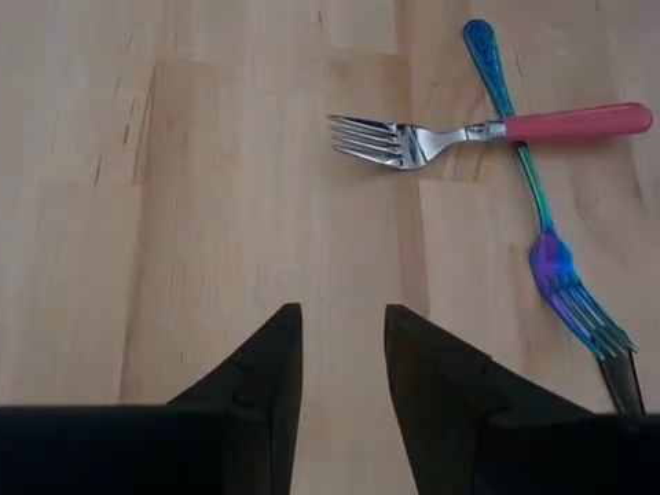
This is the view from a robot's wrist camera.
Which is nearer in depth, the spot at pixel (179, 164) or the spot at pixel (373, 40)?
the spot at pixel (179, 164)
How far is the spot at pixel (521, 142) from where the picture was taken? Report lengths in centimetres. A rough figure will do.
around 25 cm
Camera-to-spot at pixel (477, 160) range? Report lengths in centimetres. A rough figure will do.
around 25 cm
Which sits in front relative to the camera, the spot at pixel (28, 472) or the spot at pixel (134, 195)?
the spot at pixel (28, 472)
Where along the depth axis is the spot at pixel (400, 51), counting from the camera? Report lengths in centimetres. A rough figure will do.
around 26 cm
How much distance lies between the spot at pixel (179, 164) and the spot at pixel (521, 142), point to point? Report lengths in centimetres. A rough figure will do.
around 18 cm
